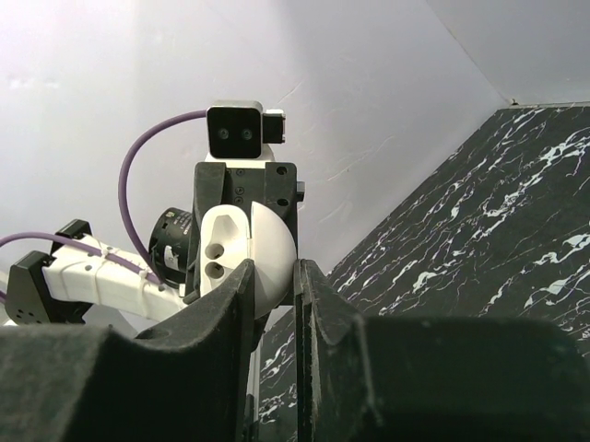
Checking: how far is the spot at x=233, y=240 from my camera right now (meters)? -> Around 0.153 m.
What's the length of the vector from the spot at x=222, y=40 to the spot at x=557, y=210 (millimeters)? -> It comes to 623 mm.
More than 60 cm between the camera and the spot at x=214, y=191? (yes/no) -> no
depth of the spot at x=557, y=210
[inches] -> Roughly 16.9 in.
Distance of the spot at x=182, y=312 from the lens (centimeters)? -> 8.8 cm.
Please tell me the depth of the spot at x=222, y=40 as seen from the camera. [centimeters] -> I'd say 69.1 cm.
